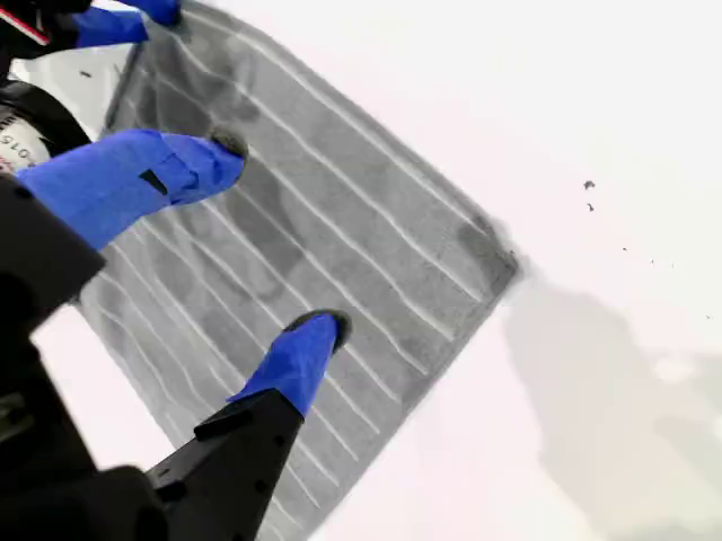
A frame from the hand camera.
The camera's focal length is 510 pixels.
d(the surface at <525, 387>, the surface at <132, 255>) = 337 mm
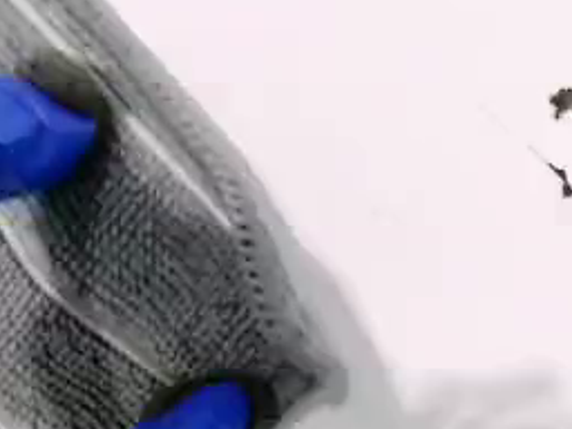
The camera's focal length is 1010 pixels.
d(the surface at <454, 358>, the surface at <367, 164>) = 30 mm
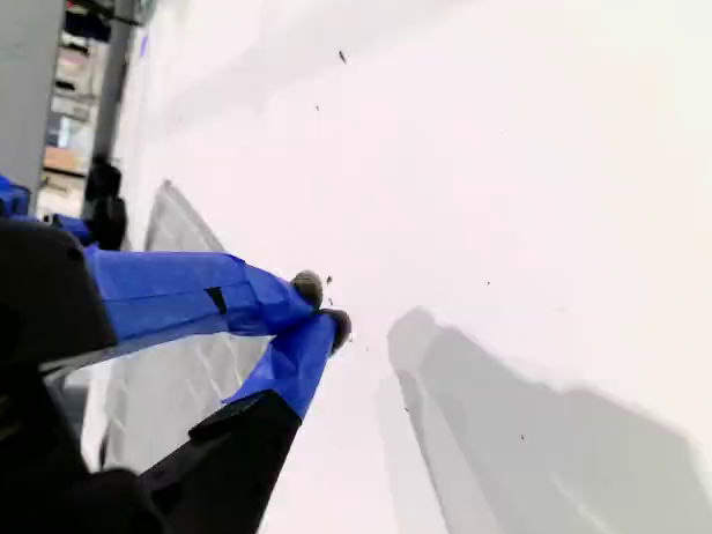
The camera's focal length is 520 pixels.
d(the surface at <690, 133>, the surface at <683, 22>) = 22 mm
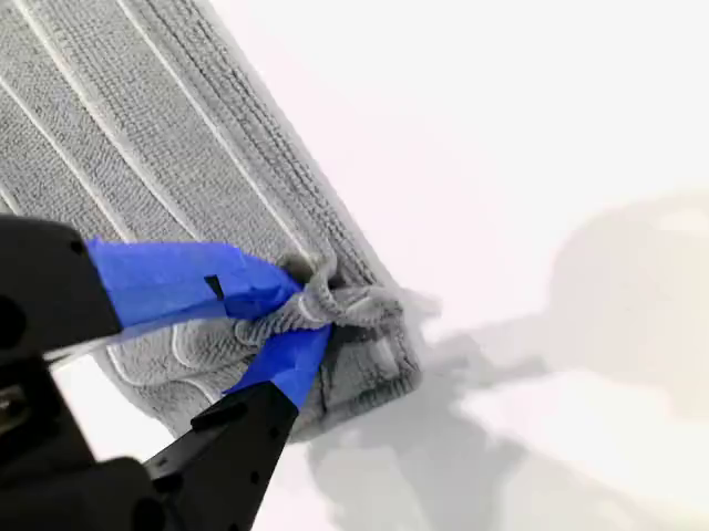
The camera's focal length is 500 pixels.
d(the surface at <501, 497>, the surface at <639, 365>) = 71 mm
